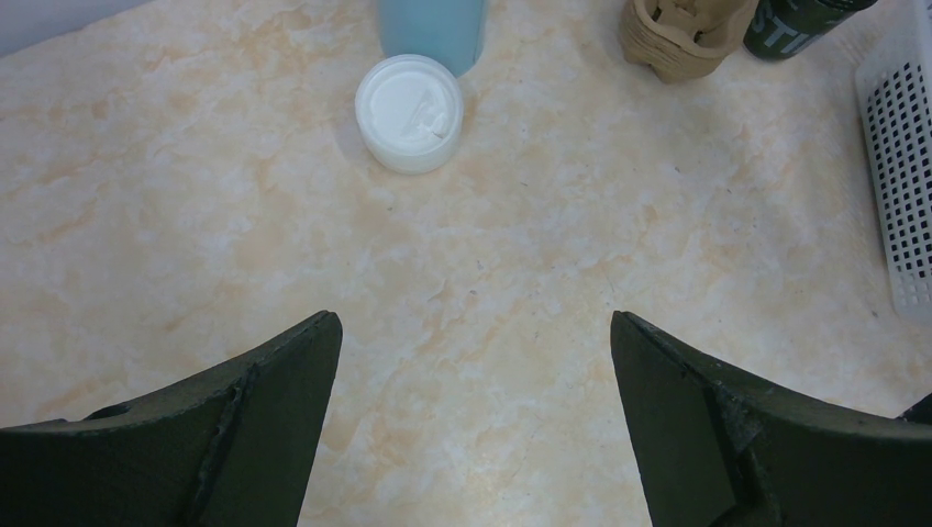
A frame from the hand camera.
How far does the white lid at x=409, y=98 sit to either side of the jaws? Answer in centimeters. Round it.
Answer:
6 cm left
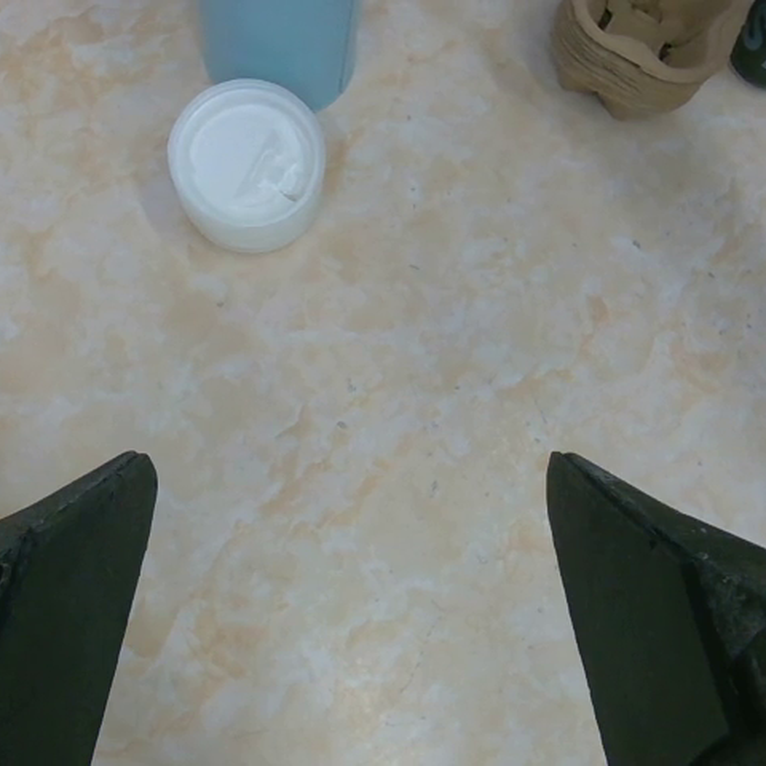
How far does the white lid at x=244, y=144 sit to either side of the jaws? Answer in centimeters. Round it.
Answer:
6 cm left
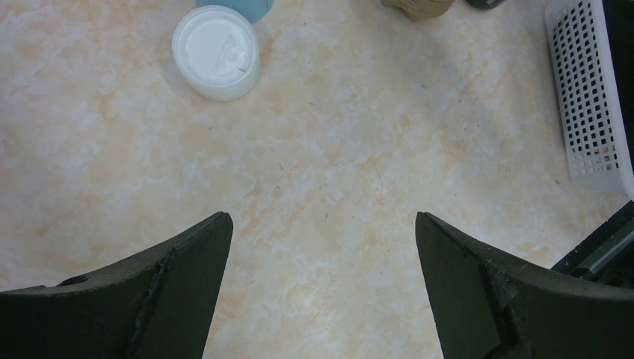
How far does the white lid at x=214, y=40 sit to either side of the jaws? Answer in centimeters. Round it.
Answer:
12 cm left
